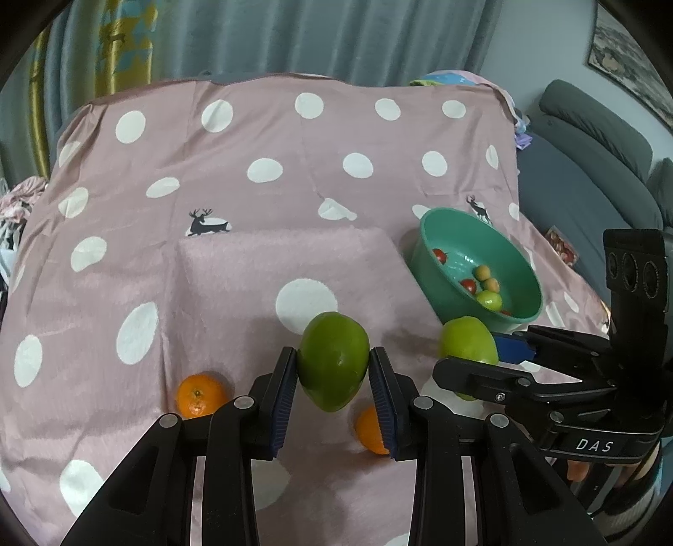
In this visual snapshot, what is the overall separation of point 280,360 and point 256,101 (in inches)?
21.67

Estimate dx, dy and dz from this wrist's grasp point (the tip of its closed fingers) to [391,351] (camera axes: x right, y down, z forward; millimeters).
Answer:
(61, 34, 133)

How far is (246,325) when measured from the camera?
25.8 cm

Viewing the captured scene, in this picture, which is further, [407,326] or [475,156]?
[475,156]

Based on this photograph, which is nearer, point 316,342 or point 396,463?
point 316,342

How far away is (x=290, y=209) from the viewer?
401 millimetres

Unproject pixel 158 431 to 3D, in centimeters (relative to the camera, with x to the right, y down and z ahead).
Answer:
(-5.4, 4.5, 5.7)

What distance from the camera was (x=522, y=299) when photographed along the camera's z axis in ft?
1.042

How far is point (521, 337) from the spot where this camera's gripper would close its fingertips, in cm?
12.7

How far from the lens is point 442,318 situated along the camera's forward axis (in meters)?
0.288

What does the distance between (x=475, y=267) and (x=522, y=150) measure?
0.668 metres

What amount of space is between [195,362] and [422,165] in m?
0.613

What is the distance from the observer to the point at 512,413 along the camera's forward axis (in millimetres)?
92

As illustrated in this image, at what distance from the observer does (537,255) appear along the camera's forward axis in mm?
577

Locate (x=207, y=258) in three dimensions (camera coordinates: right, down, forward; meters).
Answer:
(-0.149, -0.033, 0.280)

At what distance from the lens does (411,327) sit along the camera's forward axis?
27.6cm

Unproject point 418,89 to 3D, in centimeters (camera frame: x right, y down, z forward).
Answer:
(23.2, -54.6, 53.4)

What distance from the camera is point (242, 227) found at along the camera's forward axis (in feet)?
1.160

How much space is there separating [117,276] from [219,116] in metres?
0.372

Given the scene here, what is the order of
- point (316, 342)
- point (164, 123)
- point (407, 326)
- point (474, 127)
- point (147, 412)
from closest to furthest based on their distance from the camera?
point (316, 342), point (147, 412), point (407, 326), point (164, 123), point (474, 127)

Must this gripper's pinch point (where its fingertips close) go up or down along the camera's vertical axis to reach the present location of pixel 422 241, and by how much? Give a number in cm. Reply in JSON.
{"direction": "up", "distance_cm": 8.7}

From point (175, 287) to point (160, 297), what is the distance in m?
0.019

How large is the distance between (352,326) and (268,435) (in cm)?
6.2

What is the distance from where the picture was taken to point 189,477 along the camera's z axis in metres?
0.054

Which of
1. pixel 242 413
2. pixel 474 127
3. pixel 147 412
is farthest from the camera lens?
pixel 474 127

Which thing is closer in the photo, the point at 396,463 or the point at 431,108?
the point at 396,463

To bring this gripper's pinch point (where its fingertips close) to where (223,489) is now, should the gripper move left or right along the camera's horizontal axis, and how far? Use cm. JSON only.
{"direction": "left", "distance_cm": 2.6}
